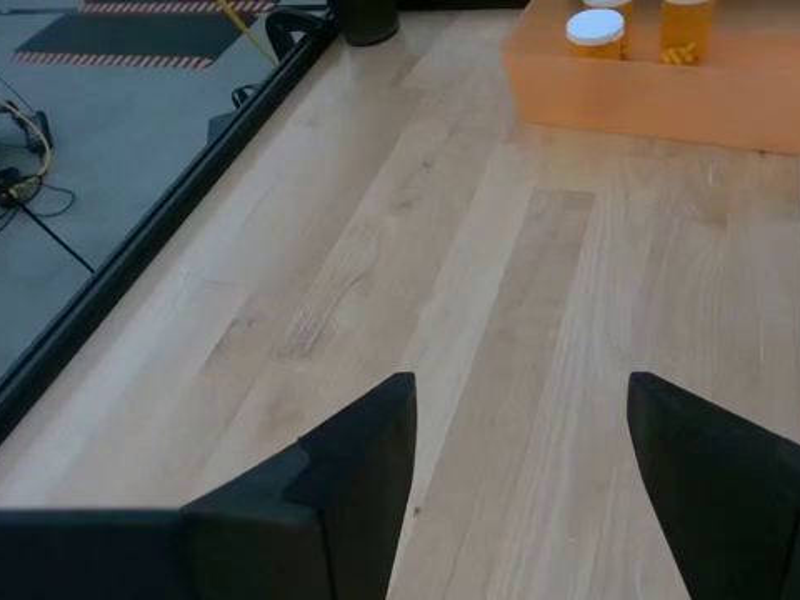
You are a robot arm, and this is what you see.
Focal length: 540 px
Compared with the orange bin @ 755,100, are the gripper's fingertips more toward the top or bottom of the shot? The gripper's fingertips are nearer the bottom of the shot than the orange bin @ 755,100.
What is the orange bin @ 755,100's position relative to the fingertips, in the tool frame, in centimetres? 18.2cm to the right, 6.2cm up and 30.1cm forward in the gripper frame.
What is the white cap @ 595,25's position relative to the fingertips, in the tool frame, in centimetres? 8.2cm to the right, 11.7cm up and 37.5cm forward in the gripper frame.
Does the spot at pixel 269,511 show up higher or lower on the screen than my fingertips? The spot at pixel 269,511 is lower in the shot.
